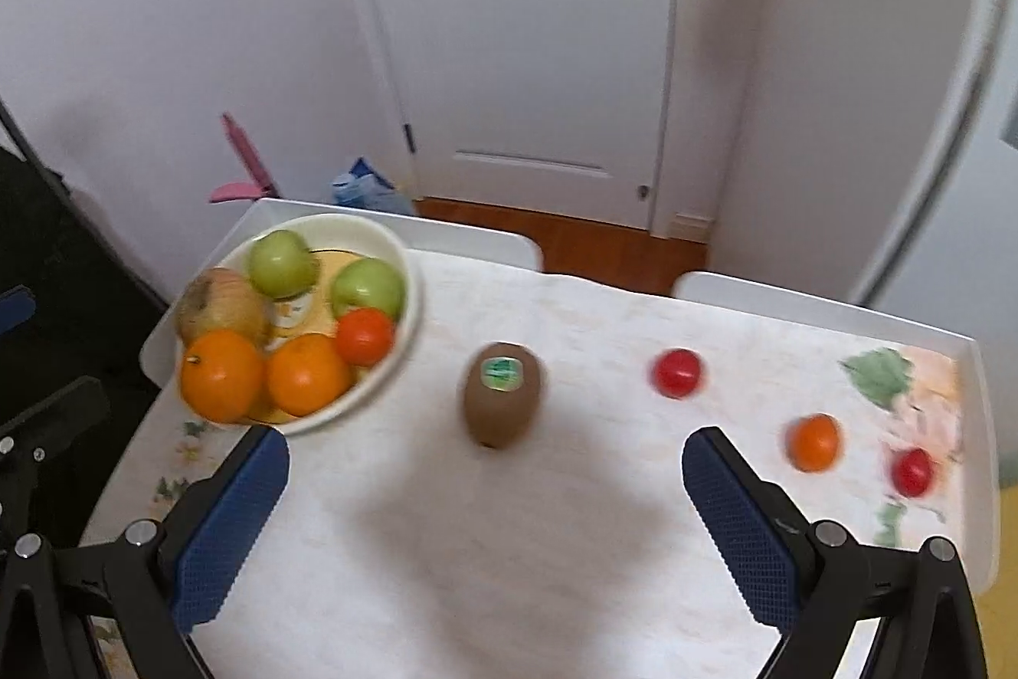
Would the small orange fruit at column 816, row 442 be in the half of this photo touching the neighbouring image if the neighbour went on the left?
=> no
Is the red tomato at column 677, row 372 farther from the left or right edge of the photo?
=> left
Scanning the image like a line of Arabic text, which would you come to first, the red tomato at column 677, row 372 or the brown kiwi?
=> the red tomato
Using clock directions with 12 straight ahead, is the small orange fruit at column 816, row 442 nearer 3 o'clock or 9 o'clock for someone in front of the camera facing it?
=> 9 o'clock
